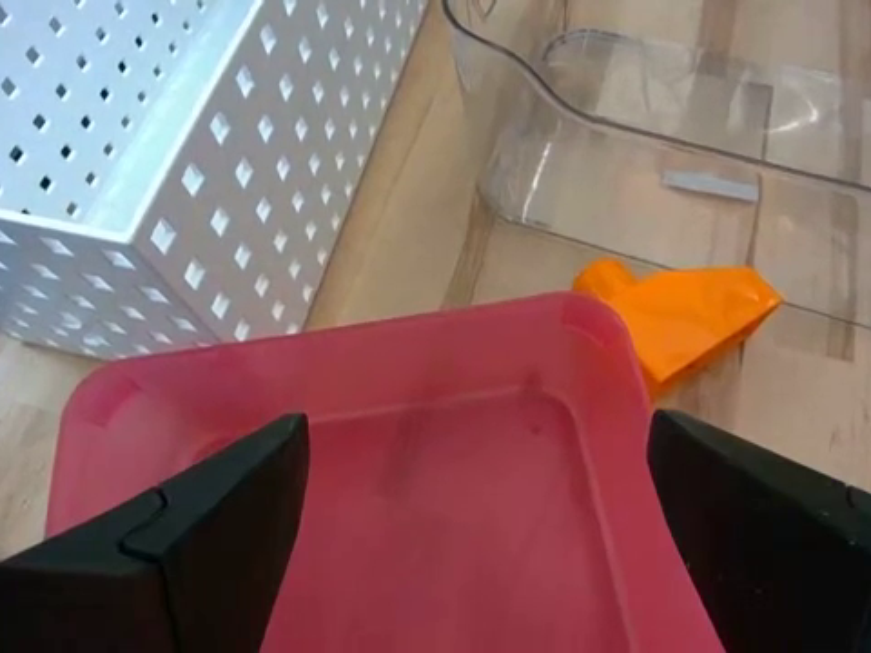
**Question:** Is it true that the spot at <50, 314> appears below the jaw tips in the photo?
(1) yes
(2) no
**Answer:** (2)

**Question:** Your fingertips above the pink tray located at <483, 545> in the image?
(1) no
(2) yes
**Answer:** (2)

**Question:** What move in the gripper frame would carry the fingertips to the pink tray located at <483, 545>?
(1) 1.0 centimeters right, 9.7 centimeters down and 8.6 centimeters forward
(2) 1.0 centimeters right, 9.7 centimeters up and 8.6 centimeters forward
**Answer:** (1)

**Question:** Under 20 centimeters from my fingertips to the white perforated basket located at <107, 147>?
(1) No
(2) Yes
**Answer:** (1)

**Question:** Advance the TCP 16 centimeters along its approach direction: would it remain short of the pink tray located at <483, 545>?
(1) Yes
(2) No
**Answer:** (2)

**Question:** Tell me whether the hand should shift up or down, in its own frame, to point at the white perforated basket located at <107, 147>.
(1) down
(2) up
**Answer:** (2)

